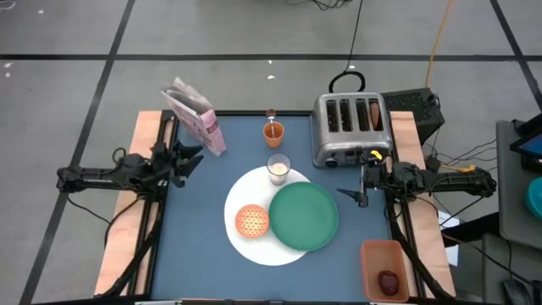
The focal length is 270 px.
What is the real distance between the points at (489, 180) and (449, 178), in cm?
15.7
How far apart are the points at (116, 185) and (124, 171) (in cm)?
21.0
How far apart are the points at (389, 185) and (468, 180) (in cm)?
24.2
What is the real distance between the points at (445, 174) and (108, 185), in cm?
110.0
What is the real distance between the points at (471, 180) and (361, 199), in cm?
34.5
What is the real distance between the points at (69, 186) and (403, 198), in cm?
109.7
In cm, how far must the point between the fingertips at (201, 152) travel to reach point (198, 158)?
3.3
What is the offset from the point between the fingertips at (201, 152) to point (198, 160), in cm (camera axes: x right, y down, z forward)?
-0.4, 2.5, -2.2
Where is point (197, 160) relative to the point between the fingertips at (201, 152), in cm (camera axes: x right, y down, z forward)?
-0.7, 2.5, -2.4
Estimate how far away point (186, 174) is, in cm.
80.6
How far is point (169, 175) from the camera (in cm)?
75.1
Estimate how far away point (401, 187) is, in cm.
85.2
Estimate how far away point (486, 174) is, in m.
0.886
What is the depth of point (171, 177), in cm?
74.8
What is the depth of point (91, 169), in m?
0.842
